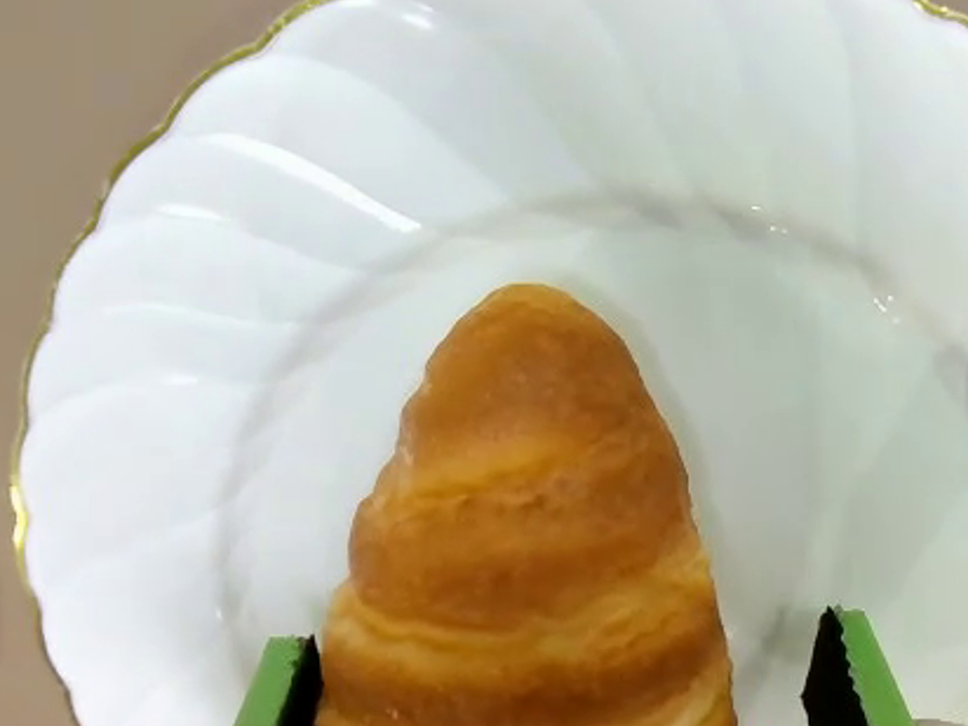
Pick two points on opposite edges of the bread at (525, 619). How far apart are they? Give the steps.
Physical size ~ 5.7 cm
Opposite edges: (327, 619), (720, 619)
Size in pixels = 720 - 327 = 393 px
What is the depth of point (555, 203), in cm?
12.1
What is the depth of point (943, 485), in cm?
12.9
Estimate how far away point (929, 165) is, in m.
0.110
